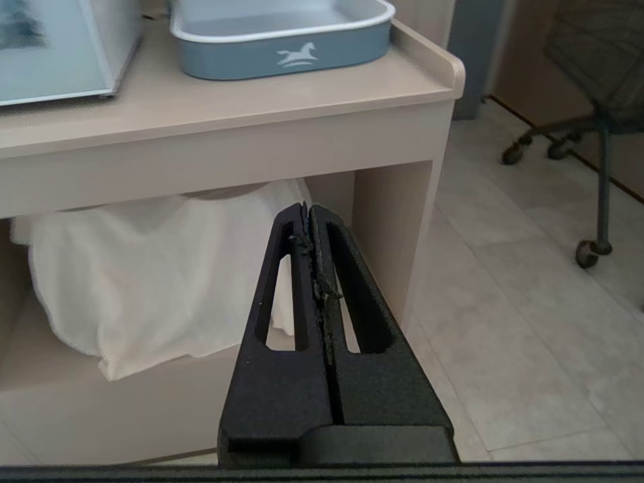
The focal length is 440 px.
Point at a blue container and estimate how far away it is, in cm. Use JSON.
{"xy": [250, 39], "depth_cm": 59.6}
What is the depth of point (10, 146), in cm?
52.1
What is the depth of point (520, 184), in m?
1.82
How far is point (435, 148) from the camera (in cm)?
61.4
